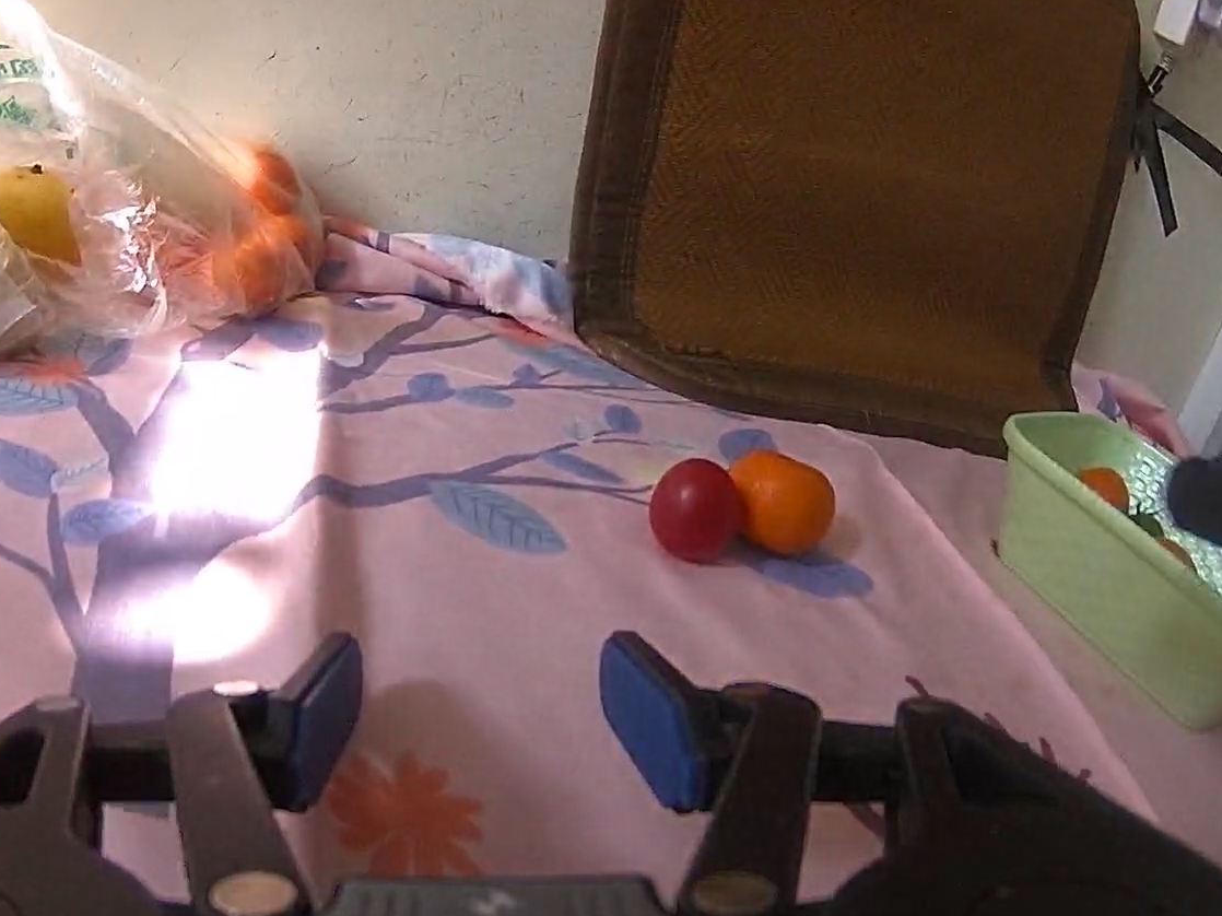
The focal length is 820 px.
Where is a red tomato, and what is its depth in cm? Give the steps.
Pixel: (694, 509)
Edges: (660, 547), (731, 476)
Span in pixels = √((731 - 660)² + (547 - 476)²) = 100 px
True span ≈ 3.0 cm
Distance from the camera = focal length · true span / span in pixels = 820 · 3.0 / 100 = 24.6 cm
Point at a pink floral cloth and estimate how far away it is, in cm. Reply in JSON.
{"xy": [254, 586], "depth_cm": 18.3}
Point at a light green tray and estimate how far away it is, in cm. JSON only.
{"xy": [1129, 586], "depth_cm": 23.1}
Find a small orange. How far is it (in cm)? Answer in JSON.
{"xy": [782, 501], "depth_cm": 24.2}
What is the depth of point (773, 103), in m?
0.380
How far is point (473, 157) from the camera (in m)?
0.397
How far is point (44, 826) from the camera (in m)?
0.062
